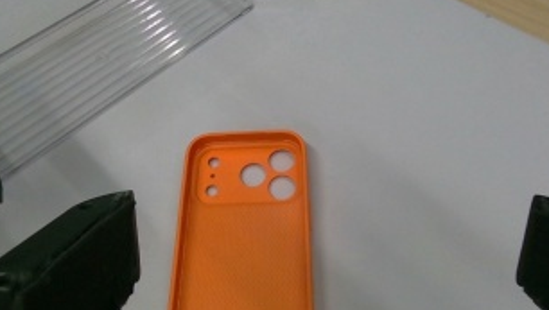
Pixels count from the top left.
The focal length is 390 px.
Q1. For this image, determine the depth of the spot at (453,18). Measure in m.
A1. 0.315m

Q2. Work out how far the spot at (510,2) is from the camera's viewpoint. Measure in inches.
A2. 13.9in

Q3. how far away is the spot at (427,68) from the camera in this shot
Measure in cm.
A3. 28.7cm

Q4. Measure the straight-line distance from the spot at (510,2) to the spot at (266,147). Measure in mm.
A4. 277mm

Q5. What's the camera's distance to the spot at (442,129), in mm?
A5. 257mm

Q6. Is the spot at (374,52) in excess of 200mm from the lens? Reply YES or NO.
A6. YES

